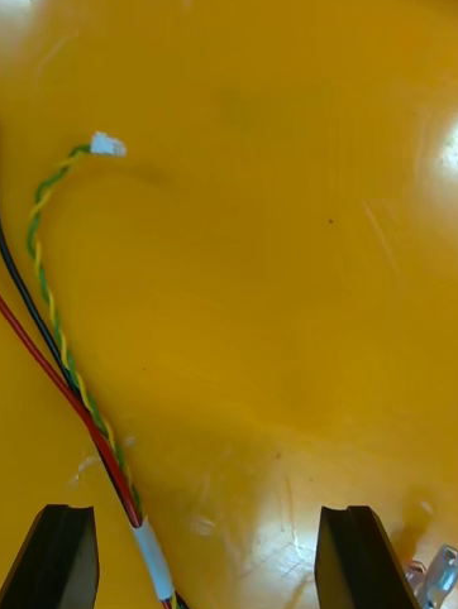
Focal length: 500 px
From the lens, point (90, 364) is about 118 millimetres away.
From the lens, point (43, 48) is about 99 millimetres away.
From the lens, point (32, 239) is about 110 millimetres away.
From the lens, point (153, 57) is about 99 millimetres away.
From the lens, point (357, 94) is about 102 millimetres away.
From the lens, point (413, 379) is about 120 millimetres away.
Measured from the camera, point (413, 115) is 103 millimetres away.
